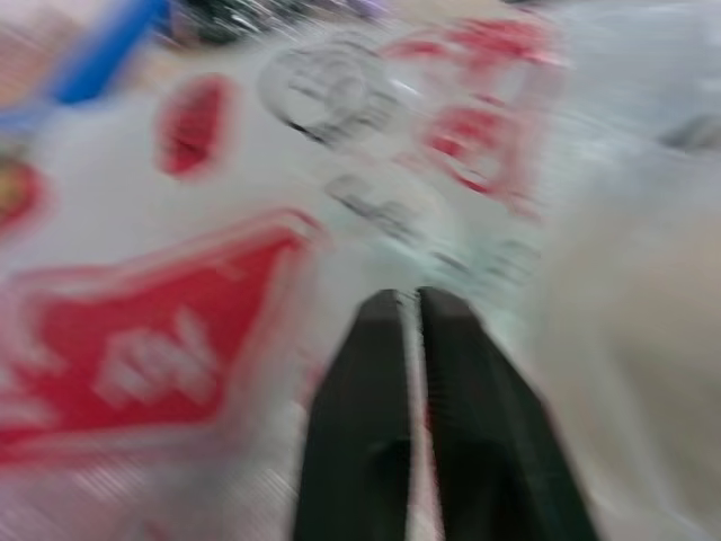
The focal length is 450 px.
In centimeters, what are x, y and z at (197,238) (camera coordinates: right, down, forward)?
(-4.5, -1.1, 12.3)

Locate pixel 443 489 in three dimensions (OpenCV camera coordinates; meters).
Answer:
(0.012, 0.032, 0.068)

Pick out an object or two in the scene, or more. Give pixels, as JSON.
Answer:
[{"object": "printed film", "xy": [372, 147]}]

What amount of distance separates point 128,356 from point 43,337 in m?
0.026

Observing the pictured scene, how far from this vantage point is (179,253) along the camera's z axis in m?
0.122

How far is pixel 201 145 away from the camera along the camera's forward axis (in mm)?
130

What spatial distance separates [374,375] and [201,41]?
337 mm

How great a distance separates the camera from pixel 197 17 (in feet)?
1.040

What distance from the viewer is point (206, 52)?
1.075 feet

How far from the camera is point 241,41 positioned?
33.1 centimetres

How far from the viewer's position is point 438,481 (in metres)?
0.069

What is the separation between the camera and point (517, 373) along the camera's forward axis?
7.0 cm

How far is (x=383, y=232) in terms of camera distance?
122mm
